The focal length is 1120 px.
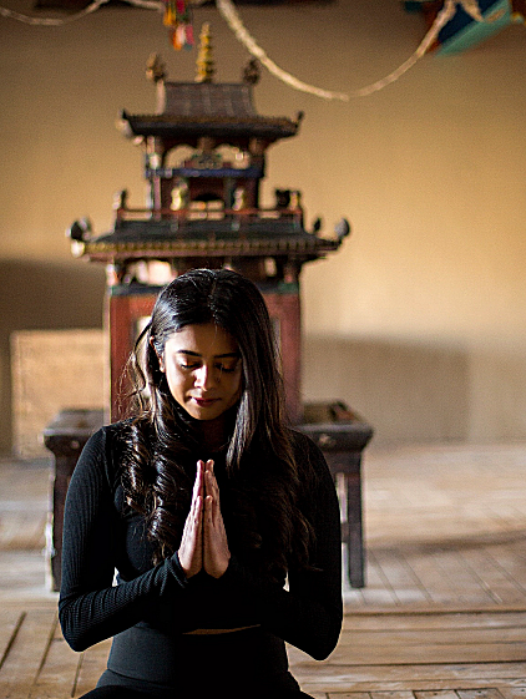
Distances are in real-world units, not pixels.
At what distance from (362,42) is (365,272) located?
132 cm

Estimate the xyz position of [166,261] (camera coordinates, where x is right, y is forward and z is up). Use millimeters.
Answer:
(-329, 3836, 301)

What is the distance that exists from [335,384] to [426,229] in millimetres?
1059

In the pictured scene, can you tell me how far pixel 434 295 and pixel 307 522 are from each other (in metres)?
4.94

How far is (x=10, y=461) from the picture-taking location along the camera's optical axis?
6.13 meters

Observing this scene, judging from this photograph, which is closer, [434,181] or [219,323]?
[219,323]

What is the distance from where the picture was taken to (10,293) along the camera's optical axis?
6.46 m

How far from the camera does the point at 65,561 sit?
1906 mm

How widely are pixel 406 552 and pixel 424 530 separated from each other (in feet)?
1.19

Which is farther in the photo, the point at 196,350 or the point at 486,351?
the point at 486,351

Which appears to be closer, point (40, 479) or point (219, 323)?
point (219, 323)

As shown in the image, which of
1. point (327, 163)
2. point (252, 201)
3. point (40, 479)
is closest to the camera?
point (252, 201)

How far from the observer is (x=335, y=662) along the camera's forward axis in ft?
9.32

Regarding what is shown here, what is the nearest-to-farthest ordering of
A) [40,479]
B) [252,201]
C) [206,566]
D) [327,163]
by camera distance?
[206,566] < [252,201] < [40,479] < [327,163]

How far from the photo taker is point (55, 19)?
6.37 meters

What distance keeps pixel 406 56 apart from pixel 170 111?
10.4ft

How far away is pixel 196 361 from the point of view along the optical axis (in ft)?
6.19

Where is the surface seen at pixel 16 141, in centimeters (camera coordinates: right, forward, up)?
(-141, 643, 119)

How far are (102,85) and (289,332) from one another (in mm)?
3266

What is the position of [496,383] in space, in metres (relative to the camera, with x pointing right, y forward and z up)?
(1.39, 6.77, -0.20)

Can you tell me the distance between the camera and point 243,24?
655 centimetres

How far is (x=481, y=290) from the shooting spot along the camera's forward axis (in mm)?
6765

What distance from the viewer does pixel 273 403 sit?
1.94 metres
